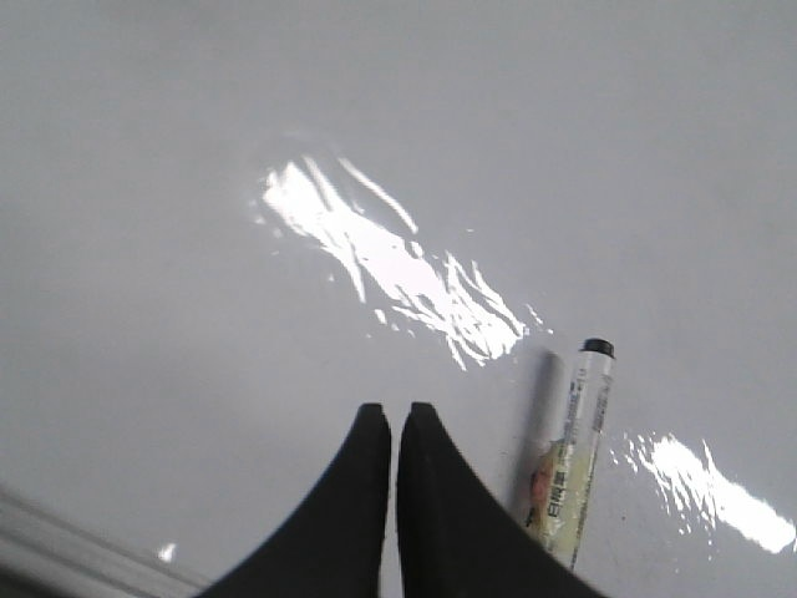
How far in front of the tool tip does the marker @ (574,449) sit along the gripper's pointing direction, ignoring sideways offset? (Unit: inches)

Still 5.0 inches.

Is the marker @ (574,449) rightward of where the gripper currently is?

Yep.

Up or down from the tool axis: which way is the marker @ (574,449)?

Shift down.

